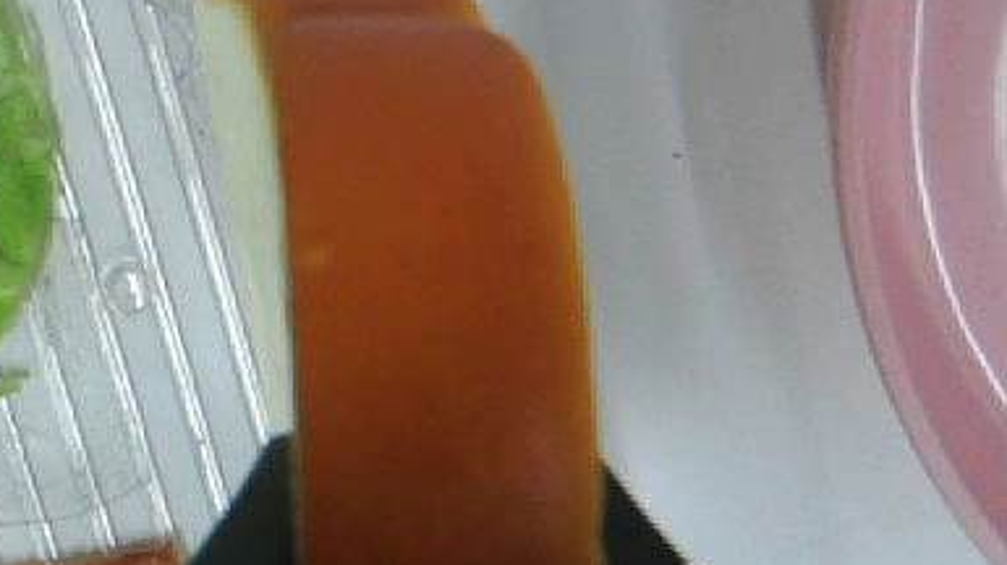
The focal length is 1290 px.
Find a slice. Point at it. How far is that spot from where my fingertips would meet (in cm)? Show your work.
Where the fingertips would meet: pixel (415, 525), depth ~ 12.1 cm
Slice: pixel (383, 132), depth ~ 8.6 cm
Ahead = object depth - fingertip depth = 8.6 - 12.1 = -3.5 cm
Right of the fingertips ~ -0.2 cm
Down from the fingertips ~ -3.5 cm
Straight-line distance = sqrt(ahead**2 + right**2 + down**2) = sqrt((-3.5)**2 + (-0.2)**2 + (-3.5)**2) = 5.0 cm
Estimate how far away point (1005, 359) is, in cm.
19.3
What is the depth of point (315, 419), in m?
0.079
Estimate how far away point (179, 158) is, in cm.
21.2
